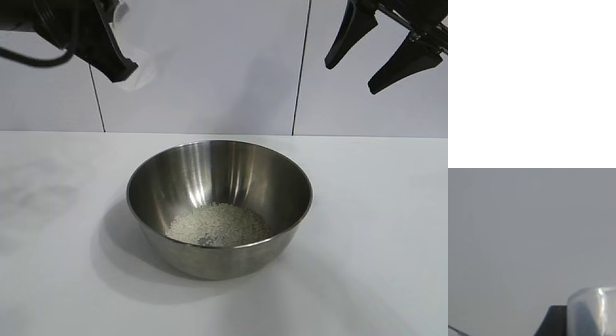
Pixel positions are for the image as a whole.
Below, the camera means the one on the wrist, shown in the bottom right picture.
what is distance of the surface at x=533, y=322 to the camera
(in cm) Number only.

42.6

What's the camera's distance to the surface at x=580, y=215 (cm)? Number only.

37.9

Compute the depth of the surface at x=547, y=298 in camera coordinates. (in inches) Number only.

16.4

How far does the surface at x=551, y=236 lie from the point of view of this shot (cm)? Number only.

38.0

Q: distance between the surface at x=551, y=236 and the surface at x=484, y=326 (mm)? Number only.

136

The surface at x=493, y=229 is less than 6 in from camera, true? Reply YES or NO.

NO.

